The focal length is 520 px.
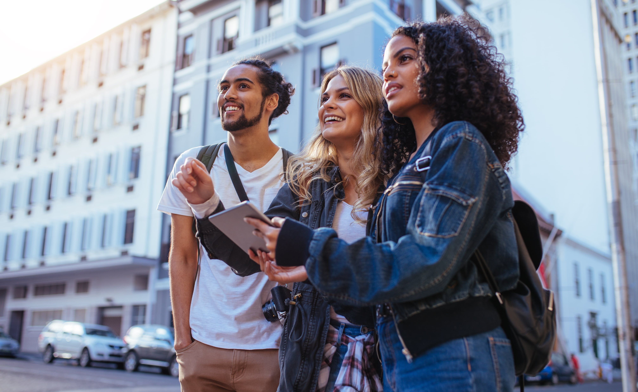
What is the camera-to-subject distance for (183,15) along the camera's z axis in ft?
83.1

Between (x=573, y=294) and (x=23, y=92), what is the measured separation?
36738 millimetres

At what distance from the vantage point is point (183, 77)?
24.4 metres

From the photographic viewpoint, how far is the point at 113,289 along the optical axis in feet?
80.9

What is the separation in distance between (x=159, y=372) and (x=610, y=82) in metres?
14.9

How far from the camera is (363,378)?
2074mm

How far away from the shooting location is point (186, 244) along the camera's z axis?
9.60ft

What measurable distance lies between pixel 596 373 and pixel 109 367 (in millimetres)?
26534

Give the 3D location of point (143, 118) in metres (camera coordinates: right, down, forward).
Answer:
(-8.57, -3.80, 25.16)

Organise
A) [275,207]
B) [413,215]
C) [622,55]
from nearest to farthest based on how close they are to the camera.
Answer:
[413,215] → [275,207] → [622,55]

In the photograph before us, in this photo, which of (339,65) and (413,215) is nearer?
(413,215)

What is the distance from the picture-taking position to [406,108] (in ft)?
6.31

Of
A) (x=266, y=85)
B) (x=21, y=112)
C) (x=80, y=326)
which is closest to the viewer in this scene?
(x=266, y=85)

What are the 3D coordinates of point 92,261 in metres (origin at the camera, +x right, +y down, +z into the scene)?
(-10.58, 3.06, 24.12)

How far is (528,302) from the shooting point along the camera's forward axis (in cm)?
157

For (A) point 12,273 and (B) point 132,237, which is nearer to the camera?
(B) point 132,237

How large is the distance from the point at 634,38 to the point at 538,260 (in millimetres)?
75491

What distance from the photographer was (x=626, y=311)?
884 centimetres

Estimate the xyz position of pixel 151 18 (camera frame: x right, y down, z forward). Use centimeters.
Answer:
(-859, -907, 2641)

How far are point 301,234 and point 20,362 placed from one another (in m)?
21.2

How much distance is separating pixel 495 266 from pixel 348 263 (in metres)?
0.47

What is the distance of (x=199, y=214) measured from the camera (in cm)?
248
